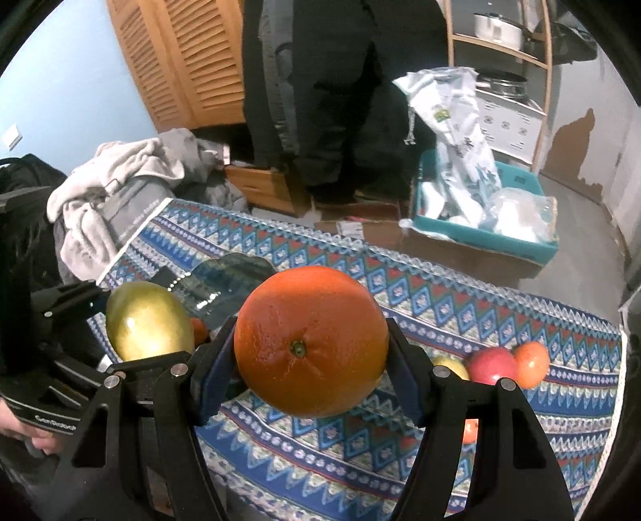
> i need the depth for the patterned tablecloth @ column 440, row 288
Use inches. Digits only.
12.3
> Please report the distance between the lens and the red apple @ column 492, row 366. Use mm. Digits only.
194
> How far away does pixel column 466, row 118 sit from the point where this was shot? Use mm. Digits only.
403
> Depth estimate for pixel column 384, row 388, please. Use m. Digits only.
0.260
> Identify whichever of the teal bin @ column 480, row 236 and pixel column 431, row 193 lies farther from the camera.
pixel column 431, row 193
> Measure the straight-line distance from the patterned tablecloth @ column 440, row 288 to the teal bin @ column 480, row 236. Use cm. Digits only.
18.5
